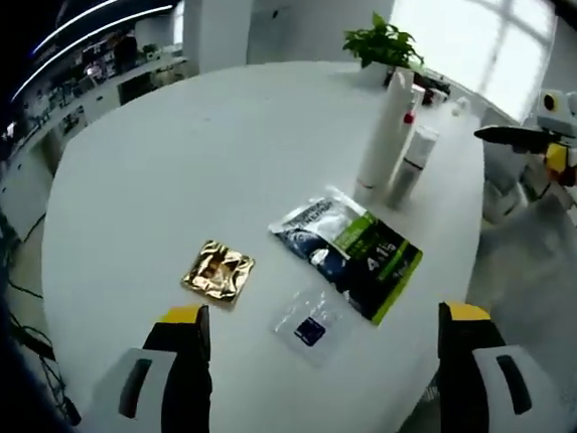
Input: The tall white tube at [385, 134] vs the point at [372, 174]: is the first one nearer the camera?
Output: yep
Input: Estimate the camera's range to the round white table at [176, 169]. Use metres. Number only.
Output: 0.317
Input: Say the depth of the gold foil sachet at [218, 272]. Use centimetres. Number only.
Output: 21.1
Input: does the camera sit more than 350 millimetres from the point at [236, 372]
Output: nope
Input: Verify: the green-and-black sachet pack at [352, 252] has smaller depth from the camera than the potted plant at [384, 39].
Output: yep
